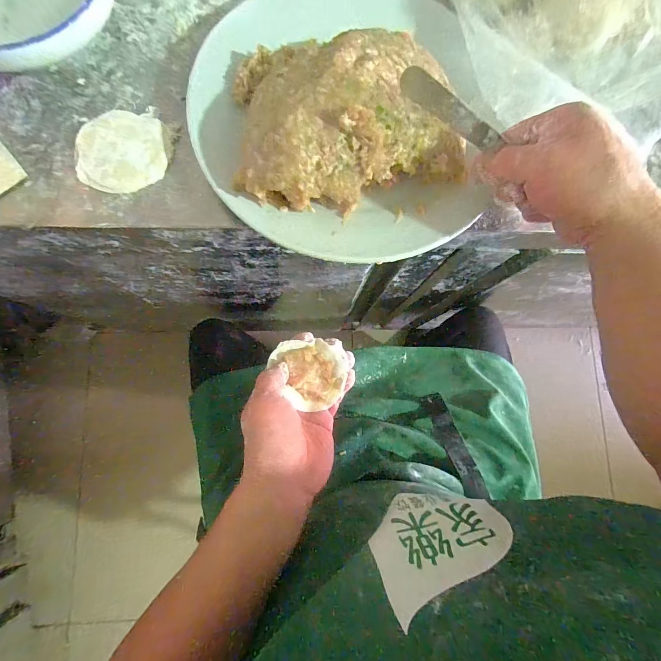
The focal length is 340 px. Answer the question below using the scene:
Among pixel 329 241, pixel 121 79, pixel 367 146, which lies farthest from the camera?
pixel 121 79

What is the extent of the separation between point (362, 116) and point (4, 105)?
336 millimetres

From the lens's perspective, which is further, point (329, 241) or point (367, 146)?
point (329, 241)

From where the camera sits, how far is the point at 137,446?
116.9cm

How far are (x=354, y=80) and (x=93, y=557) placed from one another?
1.339 metres

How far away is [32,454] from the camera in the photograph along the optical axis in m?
0.915

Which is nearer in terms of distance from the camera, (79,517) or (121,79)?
(121,79)

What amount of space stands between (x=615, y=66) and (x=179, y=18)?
1.473 ft

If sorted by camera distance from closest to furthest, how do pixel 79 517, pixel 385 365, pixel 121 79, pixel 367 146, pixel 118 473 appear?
pixel 367 146 → pixel 121 79 → pixel 385 365 → pixel 79 517 → pixel 118 473

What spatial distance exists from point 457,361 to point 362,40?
17.31 inches

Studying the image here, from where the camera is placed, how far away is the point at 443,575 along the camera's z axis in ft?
0.824

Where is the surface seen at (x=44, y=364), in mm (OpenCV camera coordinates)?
(-777, 92, 938)

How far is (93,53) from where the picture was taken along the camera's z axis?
0.336 meters

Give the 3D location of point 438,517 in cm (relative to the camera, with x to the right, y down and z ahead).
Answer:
(9.2, 15.8, 29.2)

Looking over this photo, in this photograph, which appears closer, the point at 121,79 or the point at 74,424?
the point at 121,79

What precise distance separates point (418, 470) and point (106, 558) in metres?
1.123

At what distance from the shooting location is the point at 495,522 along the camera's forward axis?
0.974ft

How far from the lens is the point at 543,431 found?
44.35 inches

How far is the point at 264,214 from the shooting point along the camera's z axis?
0.959ft

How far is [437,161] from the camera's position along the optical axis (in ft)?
0.938

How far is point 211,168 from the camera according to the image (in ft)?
0.966

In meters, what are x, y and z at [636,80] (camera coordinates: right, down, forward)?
(0.303, -0.247, 0.341)

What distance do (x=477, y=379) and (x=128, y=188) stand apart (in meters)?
0.511
